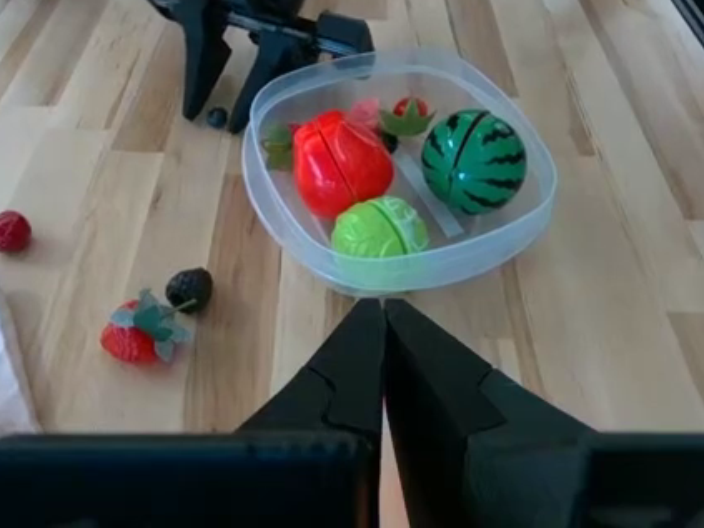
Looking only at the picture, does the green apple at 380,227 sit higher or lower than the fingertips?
The green apple at 380,227 is higher in the picture.
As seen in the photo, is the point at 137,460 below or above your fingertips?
In the photo, the point at 137,460 is below the fingertips.
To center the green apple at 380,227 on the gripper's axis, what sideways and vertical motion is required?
The alignment correction needed for the green apple at 380,227 in the gripper frame is 0.4 inches to the right and 1.5 inches down.
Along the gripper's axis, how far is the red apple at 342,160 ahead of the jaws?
Around 8.0 inches to go.
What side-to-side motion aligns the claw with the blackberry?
Maybe 3.7 inches to the left.
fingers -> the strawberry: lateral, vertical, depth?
To get to the strawberry: 4.5 inches to the left, 3.4 inches down and 5.6 inches forward.
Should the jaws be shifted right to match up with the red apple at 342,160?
No.
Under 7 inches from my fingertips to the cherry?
No.
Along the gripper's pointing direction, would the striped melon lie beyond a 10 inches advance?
No.
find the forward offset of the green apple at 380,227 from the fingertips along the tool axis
Something like 6.8 inches.
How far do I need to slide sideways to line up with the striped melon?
Maybe 2.5 inches to the right.
